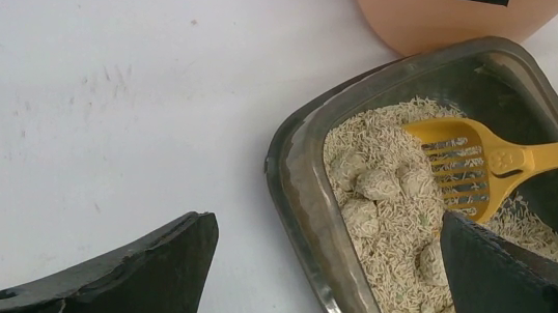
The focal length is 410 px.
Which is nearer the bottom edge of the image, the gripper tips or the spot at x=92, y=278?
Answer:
the spot at x=92, y=278
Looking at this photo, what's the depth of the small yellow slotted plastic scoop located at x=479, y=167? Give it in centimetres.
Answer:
approximately 35 cm
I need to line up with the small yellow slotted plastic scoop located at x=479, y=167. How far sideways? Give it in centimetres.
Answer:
13 cm to the right
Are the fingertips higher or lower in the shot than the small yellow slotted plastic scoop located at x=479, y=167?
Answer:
lower
